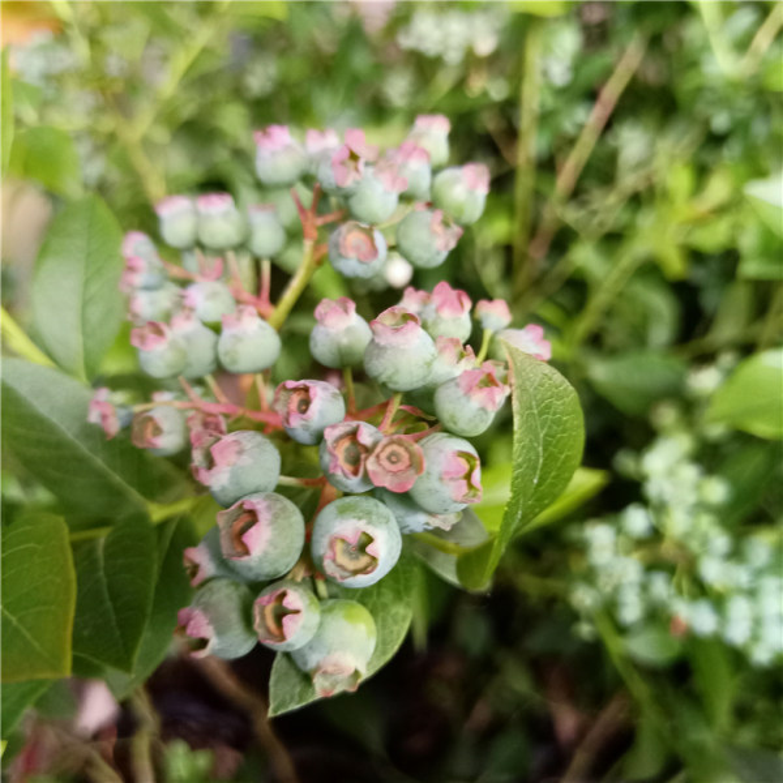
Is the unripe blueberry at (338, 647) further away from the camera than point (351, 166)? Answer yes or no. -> No
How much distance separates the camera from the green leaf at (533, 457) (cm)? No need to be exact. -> Roughly 14 centimetres
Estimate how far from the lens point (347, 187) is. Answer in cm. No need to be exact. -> Roughly 16 centimetres
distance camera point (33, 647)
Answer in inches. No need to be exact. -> Roughly 6 inches
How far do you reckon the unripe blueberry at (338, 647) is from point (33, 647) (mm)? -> Roughly 38 millimetres
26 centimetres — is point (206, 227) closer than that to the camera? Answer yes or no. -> Yes
